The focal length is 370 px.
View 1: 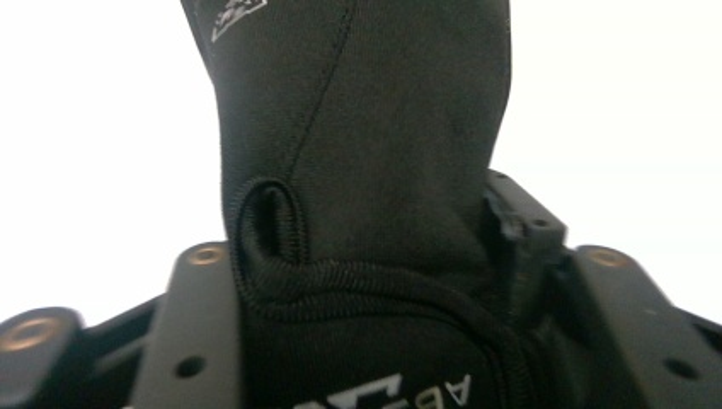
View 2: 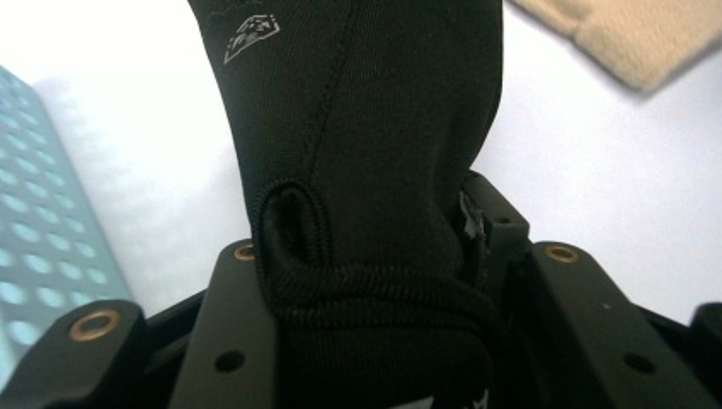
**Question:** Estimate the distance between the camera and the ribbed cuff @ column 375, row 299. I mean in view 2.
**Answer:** 6.3 cm.

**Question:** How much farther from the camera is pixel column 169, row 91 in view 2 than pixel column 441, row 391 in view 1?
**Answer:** 15.3 cm.

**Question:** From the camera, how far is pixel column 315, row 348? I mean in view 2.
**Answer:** 6.2 cm.

